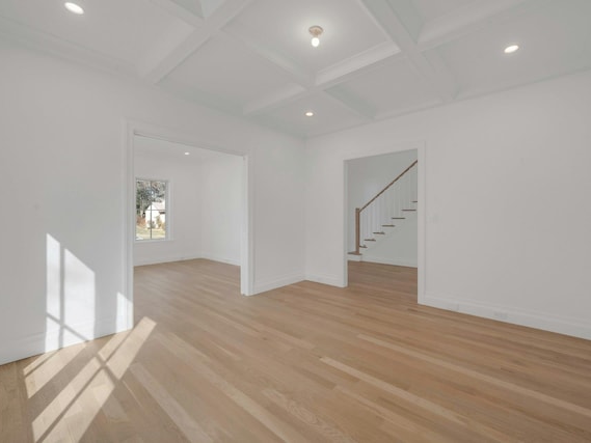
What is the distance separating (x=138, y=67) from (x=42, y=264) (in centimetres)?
217

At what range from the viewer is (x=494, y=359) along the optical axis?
7.36 feet

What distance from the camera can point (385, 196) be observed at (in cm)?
721

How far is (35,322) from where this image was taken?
252 cm

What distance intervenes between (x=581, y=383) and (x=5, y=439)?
384 centimetres

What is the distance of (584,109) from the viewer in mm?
2578

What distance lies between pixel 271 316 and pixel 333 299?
111cm

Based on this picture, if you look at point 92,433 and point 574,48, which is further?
point 574,48

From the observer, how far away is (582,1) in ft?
5.87

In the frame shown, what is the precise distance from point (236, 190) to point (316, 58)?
15.3ft

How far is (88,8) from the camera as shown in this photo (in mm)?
2122

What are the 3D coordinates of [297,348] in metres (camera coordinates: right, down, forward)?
(0.03, 1.22, 2.55)

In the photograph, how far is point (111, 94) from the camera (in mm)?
2907

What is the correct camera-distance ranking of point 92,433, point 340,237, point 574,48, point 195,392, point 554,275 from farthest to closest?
point 340,237
point 554,275
point 574,48
point 195,392
point 92,433

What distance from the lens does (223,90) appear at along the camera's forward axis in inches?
133

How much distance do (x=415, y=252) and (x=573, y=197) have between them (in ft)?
13.3

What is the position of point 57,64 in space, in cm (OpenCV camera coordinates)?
(-223, -148, 261)

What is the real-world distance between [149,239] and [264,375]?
618 centimetres

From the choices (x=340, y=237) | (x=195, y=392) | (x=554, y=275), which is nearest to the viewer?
(x=195, y=392)

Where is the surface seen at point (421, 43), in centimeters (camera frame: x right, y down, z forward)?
(110, -155, 222)

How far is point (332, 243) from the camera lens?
4.78 m

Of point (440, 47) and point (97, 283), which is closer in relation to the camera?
point (440, 47)

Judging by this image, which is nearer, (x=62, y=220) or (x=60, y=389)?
(x=60, y=389)
